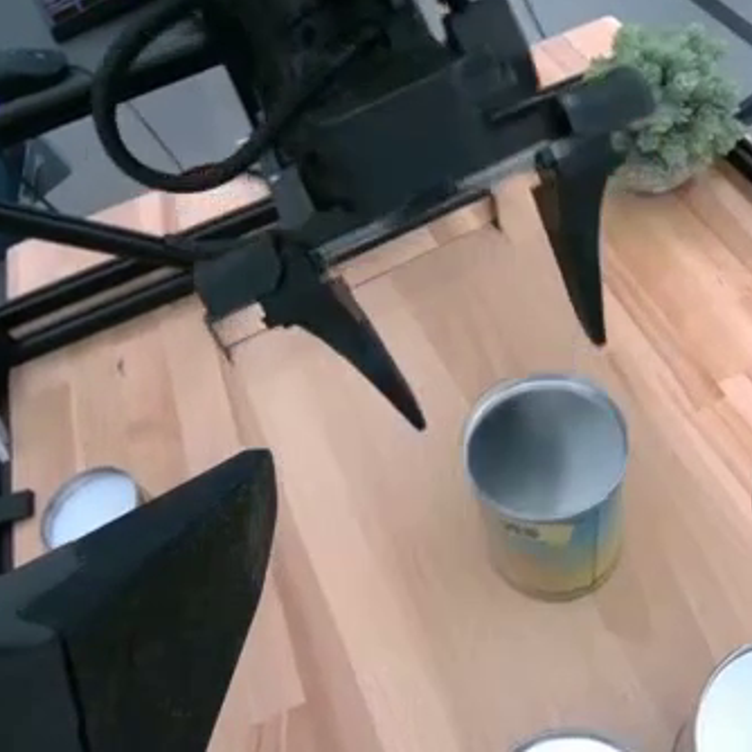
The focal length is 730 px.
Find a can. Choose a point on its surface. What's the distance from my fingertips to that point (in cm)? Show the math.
Where the fingertips would meet: at (527, 476), depth ≈ 10.9 cm
Can: at (561, 496), depth ≈ 28.0 cm
Forward = object depth - fingertip depth = 28.0 - 10.9 = 17.1 cm
Right of the fingertips ≈ 3.0 cm
Down from the fingertips ≈ 3.7 cm
Total distance = √(forward² + right² + down²) = √(17.1² + 3.0² + 3.7²) = 17.8 cm
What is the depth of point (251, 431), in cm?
61.4
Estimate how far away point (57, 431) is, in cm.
64.7
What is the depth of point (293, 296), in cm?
27.0
